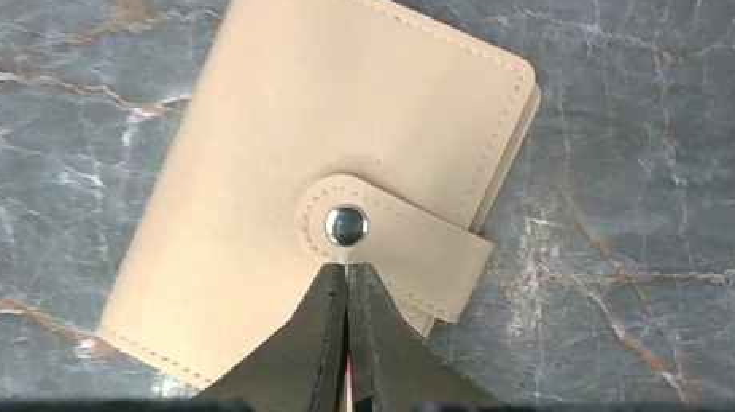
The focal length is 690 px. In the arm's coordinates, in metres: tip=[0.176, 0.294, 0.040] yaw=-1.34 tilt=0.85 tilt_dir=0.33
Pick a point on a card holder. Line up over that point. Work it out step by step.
Card holder: at (360, 110)
Where the gripper would land: (363, 261)
Error right in the image ≈ 0.000 m
Error up in the image ≈ 0.038 m
Image right, in the arm's axes = (cos(yaw), sin(yaw)) = (cos(-1.34), sin(-1.34)) = (0.229, -0.973)
Image up, in the arm's axes = (-sin(yaw), cos(yaw)) = (0.973, 0.229)
Move = error right * image right + error up * image up = 0.000 * (0.229, -0.973) + 0.038 * (0.973, 0.229) = (0.037, 0.009) m
Target = tip + move = (0.176, 0.294) + (0.037, 0.009) = (0.213, 0.303) m
Distance to move = sqrt(0.037^2 + 0.009^2) = 0.038 m
Lined up before moving (within 0.02 m)? 0.038 >= 0.02, so no
